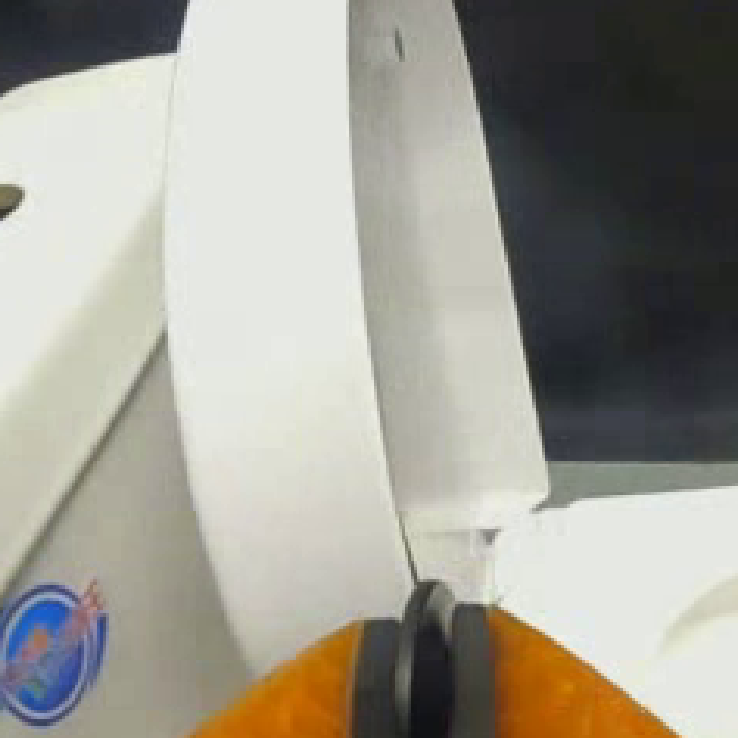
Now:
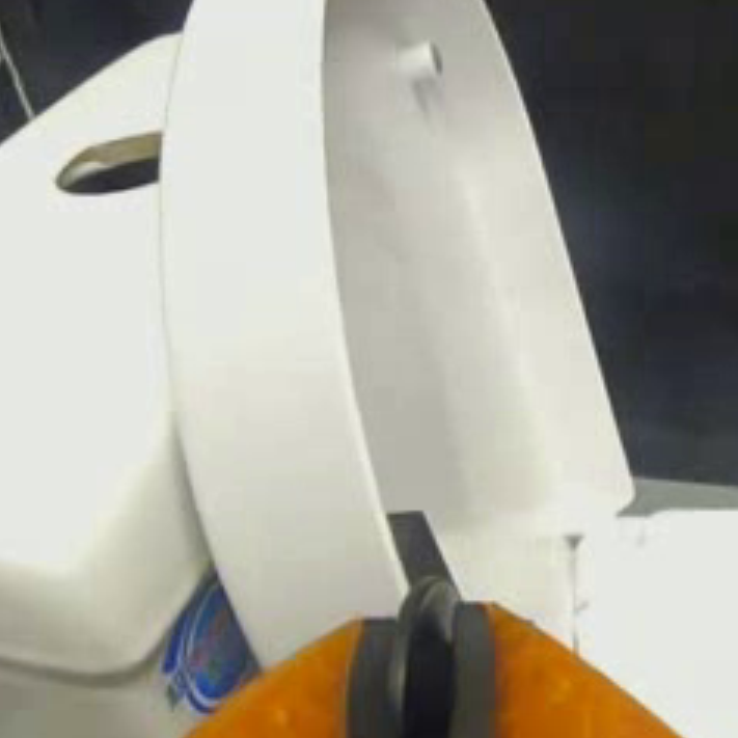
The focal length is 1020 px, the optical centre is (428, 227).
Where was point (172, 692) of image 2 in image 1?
out of view
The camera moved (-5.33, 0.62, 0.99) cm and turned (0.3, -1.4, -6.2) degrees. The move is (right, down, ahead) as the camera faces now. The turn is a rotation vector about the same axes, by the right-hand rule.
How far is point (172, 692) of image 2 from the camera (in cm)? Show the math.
Match in image 1: out of view, so can't triangulate
Depth by eye ≈ 19.3 cm
